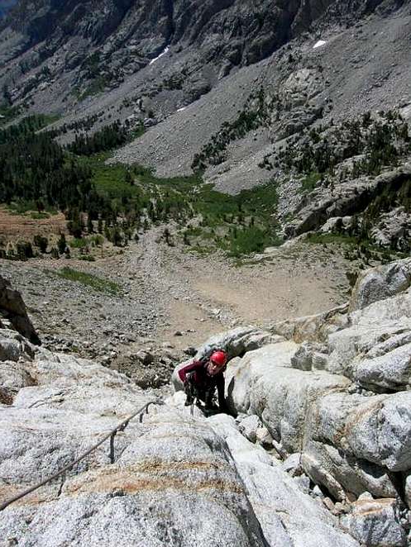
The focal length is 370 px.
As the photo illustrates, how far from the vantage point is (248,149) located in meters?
68.3

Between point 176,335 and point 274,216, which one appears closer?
point 176,335

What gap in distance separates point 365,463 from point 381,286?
605 centimetres

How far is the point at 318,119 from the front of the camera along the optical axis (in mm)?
64836

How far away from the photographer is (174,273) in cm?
2818

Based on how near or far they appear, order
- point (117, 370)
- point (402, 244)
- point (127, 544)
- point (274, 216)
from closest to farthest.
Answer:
point (127, 544)
point (117, 370)
point (402, 244)
point (274, 216)

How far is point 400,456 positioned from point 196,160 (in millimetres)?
71590

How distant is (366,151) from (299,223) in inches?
811

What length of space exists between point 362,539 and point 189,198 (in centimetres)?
4778

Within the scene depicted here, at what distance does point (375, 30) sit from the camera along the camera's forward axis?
79.3m

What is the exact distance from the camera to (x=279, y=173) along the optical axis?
179 ft

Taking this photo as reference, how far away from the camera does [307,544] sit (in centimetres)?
456

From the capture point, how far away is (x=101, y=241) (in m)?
33.4

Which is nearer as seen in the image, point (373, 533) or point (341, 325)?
point (373, 533)

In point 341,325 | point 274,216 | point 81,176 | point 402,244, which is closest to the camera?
point 341,325

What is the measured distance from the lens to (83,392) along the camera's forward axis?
7.21 meters

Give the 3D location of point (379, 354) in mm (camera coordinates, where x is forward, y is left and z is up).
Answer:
(6825, -3237, -1519)

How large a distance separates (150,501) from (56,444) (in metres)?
1.50

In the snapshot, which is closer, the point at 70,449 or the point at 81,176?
the point at 70,449

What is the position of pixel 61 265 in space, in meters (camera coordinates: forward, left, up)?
(25.83, 10.16, 0.56)

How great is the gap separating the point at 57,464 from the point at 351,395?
483cm

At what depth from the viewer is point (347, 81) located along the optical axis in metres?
69.6

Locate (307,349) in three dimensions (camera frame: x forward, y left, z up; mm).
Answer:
(8812, -2448, -1841)
